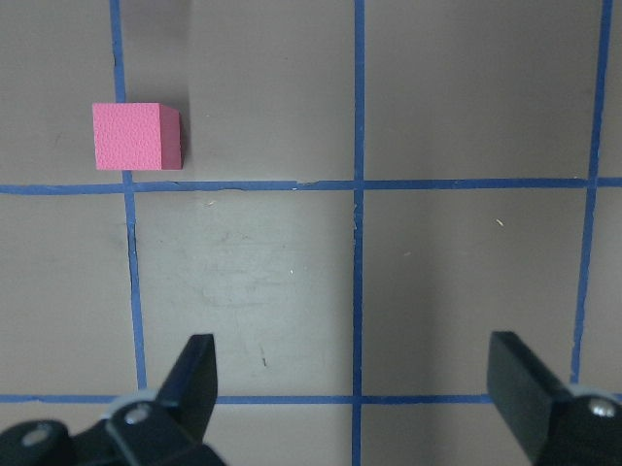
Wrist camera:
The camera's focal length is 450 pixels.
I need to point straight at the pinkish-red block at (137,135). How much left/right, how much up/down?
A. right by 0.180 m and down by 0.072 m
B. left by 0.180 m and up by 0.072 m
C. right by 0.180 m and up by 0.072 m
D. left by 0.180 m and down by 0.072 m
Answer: B. left by 0.180 m and up by 0.072 m
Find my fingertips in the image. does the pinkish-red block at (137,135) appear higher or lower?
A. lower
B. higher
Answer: B. higher
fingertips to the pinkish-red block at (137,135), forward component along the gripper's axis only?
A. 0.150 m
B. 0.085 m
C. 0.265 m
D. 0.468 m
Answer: C. 0.265 m
